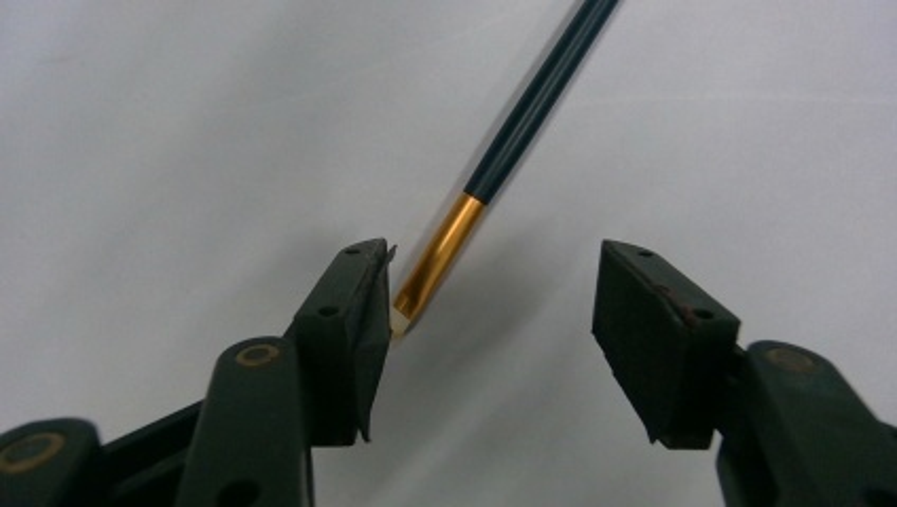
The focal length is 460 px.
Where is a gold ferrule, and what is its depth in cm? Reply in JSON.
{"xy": [455, 227], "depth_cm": 11.9}
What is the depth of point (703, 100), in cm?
11.9
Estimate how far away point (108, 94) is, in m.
0.112
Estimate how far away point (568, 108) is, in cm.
11.8
